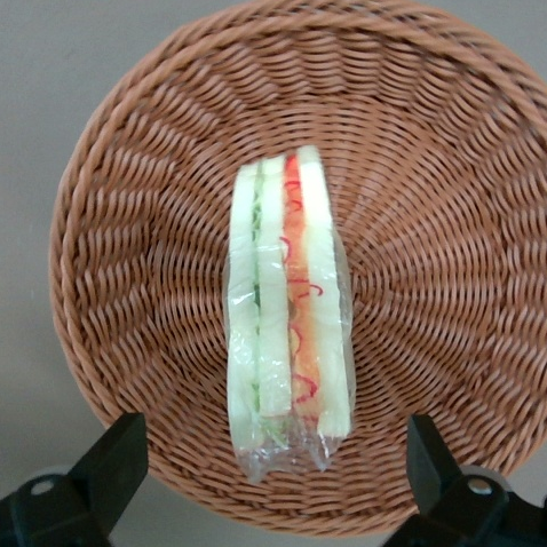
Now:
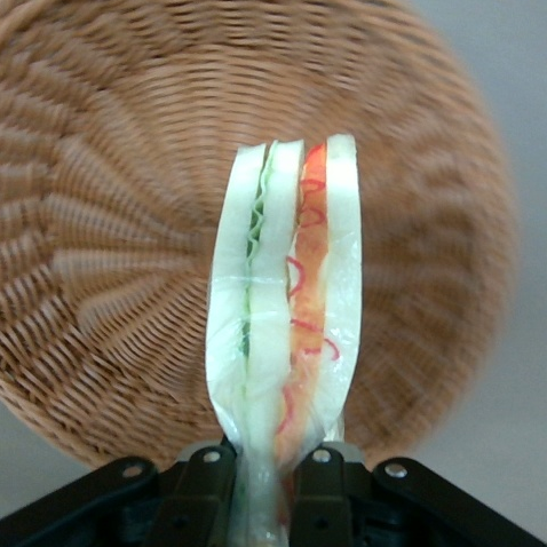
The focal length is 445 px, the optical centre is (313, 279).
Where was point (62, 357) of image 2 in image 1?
[136, 347]
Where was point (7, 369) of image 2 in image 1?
[89, 348]
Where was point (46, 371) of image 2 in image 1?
[121, 357]
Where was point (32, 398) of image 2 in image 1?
[105, 382]
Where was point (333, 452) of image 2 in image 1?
on the gripper
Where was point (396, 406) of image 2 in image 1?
hidden
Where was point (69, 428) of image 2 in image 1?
hidden
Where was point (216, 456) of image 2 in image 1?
on the gripper
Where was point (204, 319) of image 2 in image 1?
hidden
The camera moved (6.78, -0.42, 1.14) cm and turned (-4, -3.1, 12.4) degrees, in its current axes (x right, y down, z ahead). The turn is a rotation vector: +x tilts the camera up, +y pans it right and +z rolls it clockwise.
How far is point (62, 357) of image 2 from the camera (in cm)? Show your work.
Same point in image 1: (136, 347)
Lens distortion: small
Without the rotation = (136, 347) rotated by (4, 3.1, -12.4) degrees = (180, 347)
Shift in x = 180 − 62 = 118 px
Pixels from centre = 180 − 313 = -133 px
Depth = (focal length × move right − pixels from centre × move ahead) / shift = (445 × 6.78 − (-133) × 1.14) / 118 = (3017.1 − (-151.62)) / 118 = 3168.72 / 118 = 26.9 cm
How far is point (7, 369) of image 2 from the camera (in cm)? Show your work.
Same point in image 1: (89, 348)
Lens distortion: small
Without the rotation = (89, 348) rotated by (4, 3.1, -12.4) degrees = (136, 358)
Shift in x = 136 − 7 = 129 px
Pixels from centre = 136 − 313 = -177 px
Depth = (focal length × move right − pixels from centre × move ahead) / shift = (445 × 6.78 − (-177) × 1.14) / 129 = (3017.1 − (-201.78)) / 129 = 3218.88 / 129 = 25.0 cm
